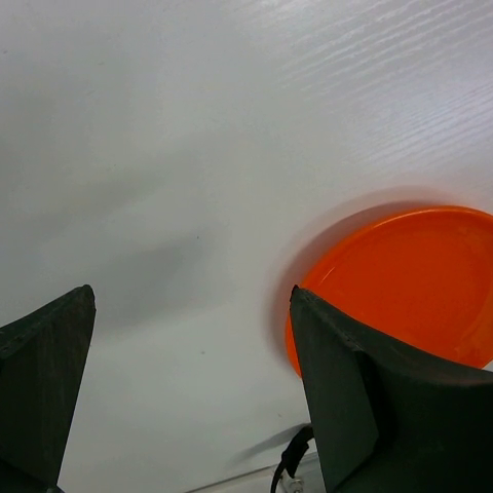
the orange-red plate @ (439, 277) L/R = Right.
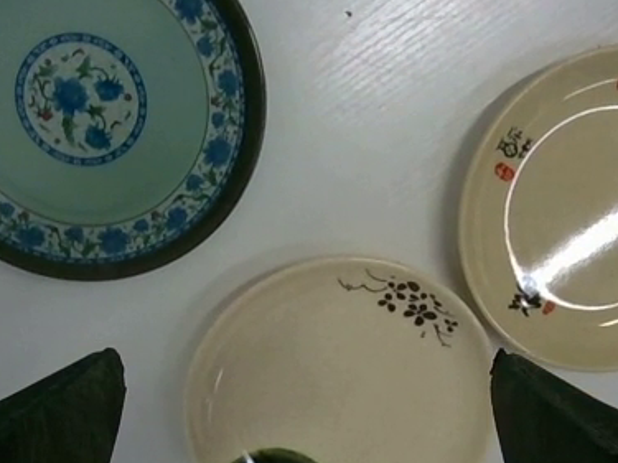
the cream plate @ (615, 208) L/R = Right.
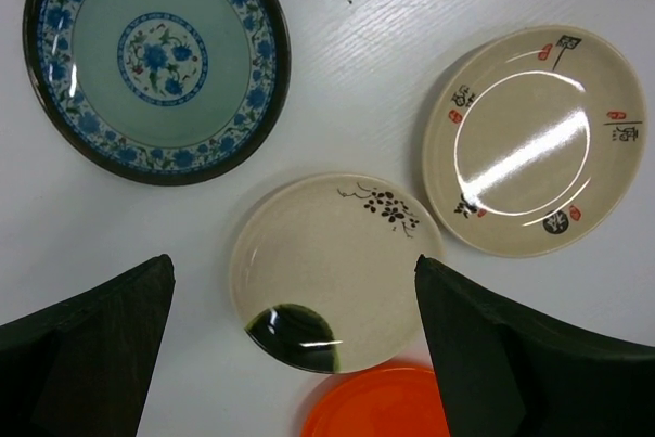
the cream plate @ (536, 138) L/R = Right.
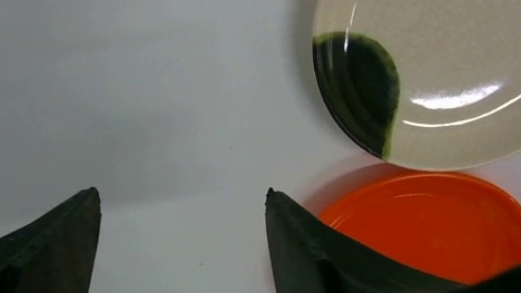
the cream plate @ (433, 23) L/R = Right.
